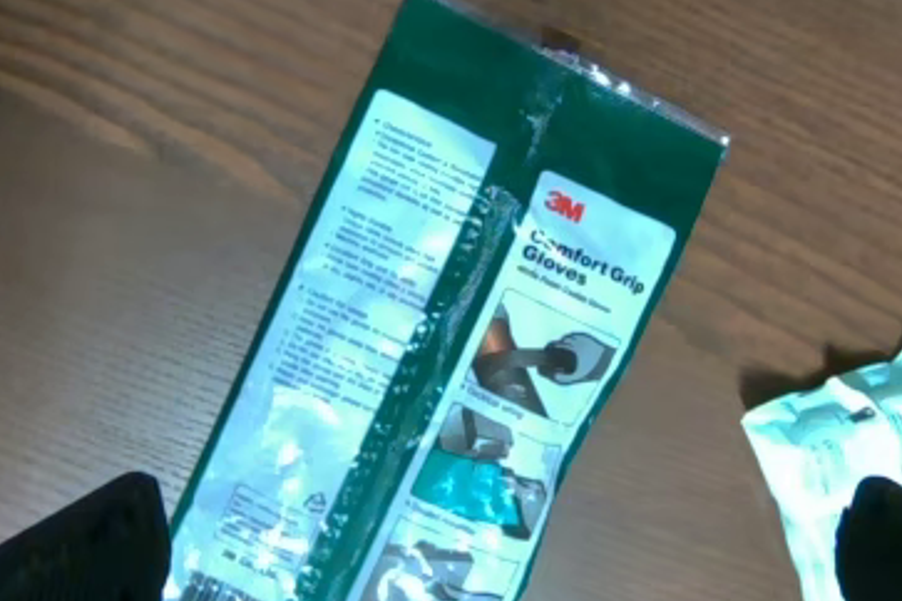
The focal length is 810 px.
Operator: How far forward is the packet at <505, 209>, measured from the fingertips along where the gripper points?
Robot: Roughly 0.209 m.
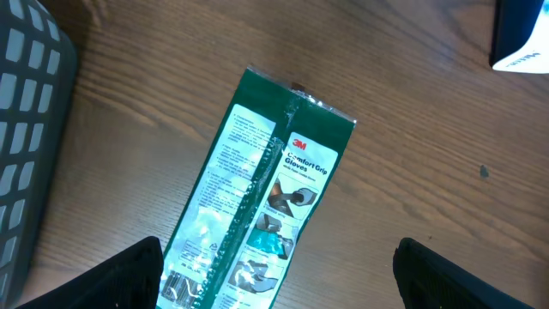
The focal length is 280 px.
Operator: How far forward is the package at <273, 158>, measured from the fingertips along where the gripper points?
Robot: Roughly 0.202 m.
